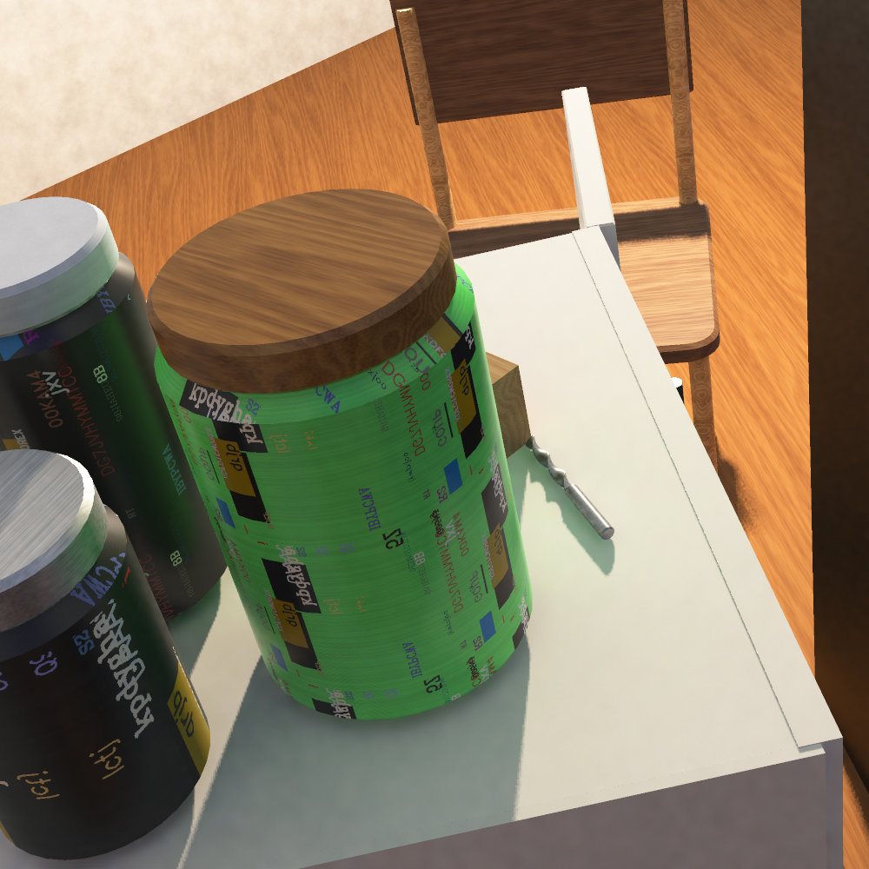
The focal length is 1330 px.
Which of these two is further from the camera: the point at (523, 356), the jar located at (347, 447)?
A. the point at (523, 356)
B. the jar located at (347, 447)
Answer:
A. the point at (523, 356)
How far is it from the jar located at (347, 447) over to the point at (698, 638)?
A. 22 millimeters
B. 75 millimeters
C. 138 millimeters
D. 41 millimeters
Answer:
C. 138 millimeters
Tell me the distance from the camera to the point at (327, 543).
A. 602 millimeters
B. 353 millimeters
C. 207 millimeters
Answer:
B. 353 millimeters
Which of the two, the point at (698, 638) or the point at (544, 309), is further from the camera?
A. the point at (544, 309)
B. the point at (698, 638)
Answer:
A. the point at (544, 309)
